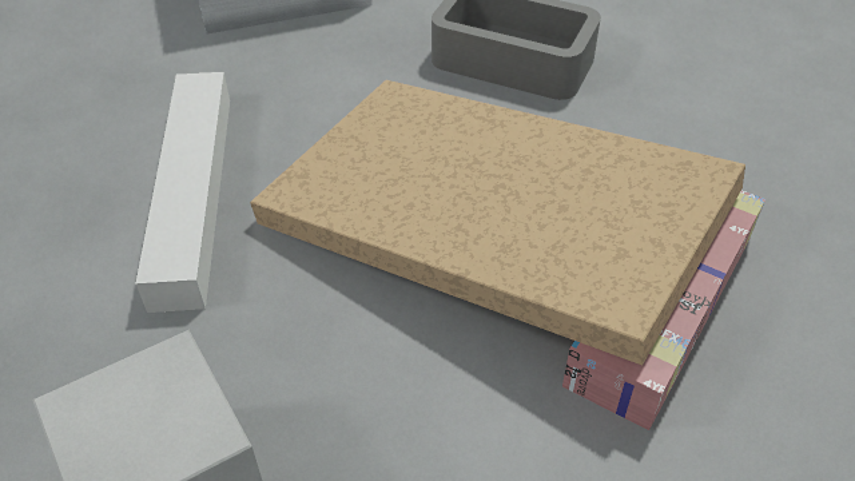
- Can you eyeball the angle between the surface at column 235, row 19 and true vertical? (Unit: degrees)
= 0
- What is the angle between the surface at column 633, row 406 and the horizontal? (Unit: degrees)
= 90
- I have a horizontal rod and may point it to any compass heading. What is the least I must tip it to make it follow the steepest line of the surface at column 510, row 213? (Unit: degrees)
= 9
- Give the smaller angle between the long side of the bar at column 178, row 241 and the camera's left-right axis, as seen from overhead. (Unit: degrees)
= 85
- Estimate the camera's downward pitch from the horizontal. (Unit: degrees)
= 47
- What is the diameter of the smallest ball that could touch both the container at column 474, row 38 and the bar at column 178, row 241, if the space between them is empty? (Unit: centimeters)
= 11.4
